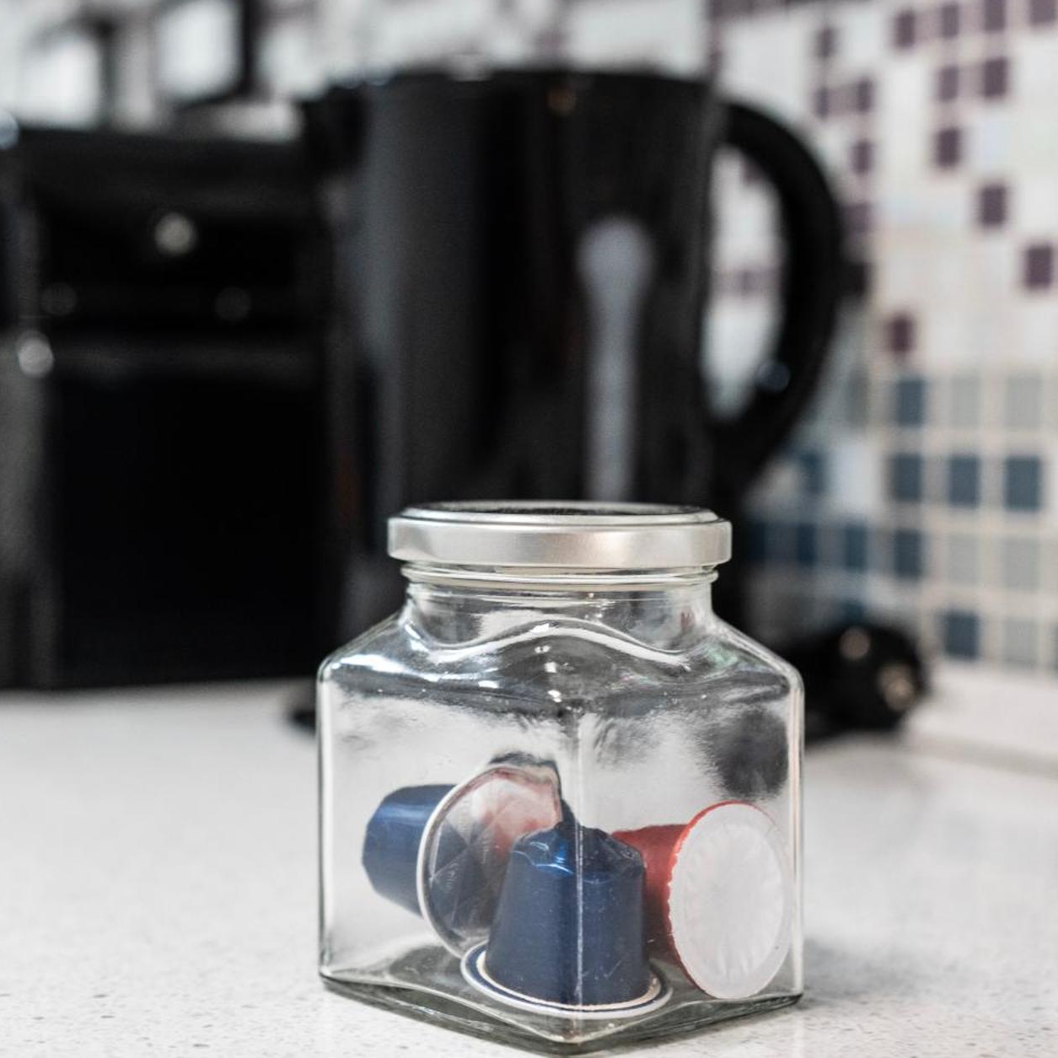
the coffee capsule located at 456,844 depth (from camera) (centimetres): 47.6
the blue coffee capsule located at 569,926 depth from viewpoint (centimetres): 45.6
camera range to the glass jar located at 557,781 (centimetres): 46.4
